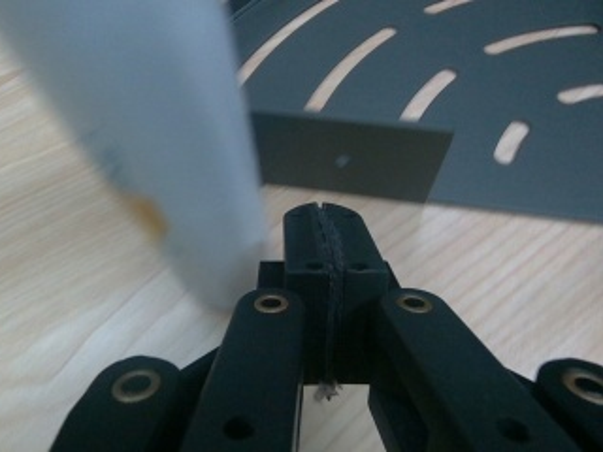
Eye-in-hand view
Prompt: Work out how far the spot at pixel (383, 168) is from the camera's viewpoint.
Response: around 14.7 cm

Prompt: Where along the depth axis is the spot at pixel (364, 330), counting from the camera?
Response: around 8.2 cm

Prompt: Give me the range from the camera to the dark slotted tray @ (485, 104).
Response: around 18.2 cm

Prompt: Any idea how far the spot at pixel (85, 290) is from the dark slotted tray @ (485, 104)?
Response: around 18.1 cm

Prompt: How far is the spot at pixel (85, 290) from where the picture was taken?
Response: around 14.6 cm

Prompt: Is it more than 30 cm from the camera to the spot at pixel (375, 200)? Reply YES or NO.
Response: NO

